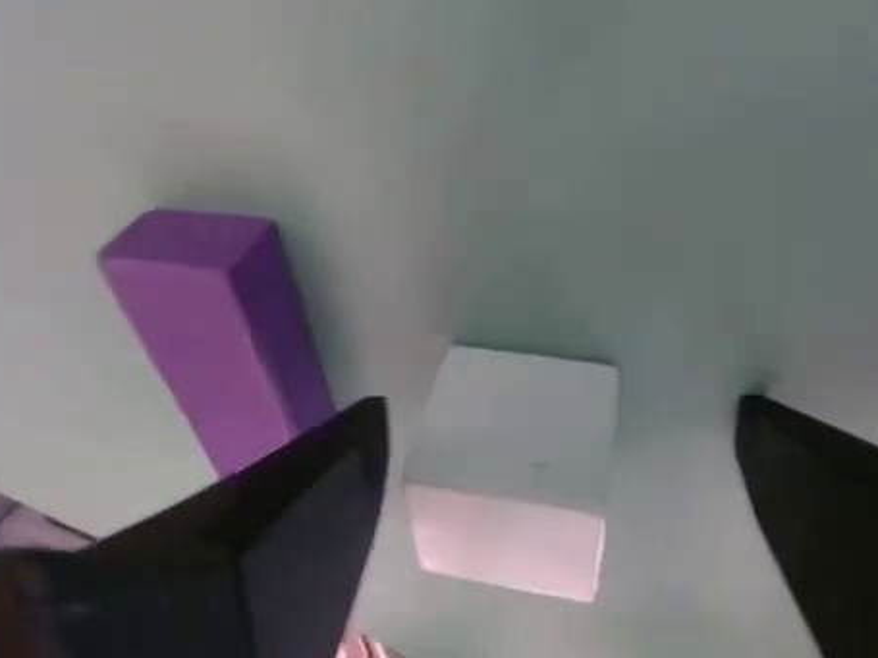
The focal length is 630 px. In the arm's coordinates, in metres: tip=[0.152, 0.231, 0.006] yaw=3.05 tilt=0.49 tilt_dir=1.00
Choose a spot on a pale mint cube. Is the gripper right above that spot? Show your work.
Pale mint cube: at (518, 469)
Going straight down, the gripper lands at: (561, 420)
Error right in the image ≈ -0.003 m
Error up in the image ≈ 0.012 m, after correcting for the viewing angle (in raw pixels, the point is below the landing spot)
Image right, in the arm's axes = (cos(yaw), sin(yaw)) = (cos(3.05), sin(3.05)) = (-0.996, 0.091)
Image up, in the arm's axes = (-sin(yaw), cos(yaw)) = (-0.091, -0.996)
Move = error right × image right + error up × image up = -0.003 × (-0.996, 0.091) + 0.012 × (-0.091, -0.996) = (0.002, -0.012) m
Target = tip + move = (0.152, 0.231) + (0.002, -0.012) = (0.154, 0.219) m
Distance to move = √(0.002² + (-0.012)²) = 0.012 m
Lined up (within 0.02 m)? 0.012 < 0.02, so yes
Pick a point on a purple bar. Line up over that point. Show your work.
Purple bar: at (220, 340)
Going straight down, the gripper lands at: (561, 420)
Error right in the image ≈ -0.056 m
Error up in the image ≈ 0.015 m
Image right, in the arm's axes = (cos(yaw), sin(yaw)) = (cos(3.05), sin(3.05)) = (-0.996, 0.091)
Image up, in the arm's axes = (-sin(yaw), cos(yaw)) = (-0.091, -0.996)
Move = error right × image right + error up × image up = -0.056 × (-0.996, 0.091) + 0.015 × (-0.091, -0.996) = (0.054, -0.020) m
Target = tip + move = (0.152, 0.231) + (0.054, -0.020) = (0.206, 0.211) m
Distance to move = √(0.054² + (-0.020)²) = 0.058 m
Lined up to begin with (within 0.02 m)? 0.058 ≥ 0.02, so no
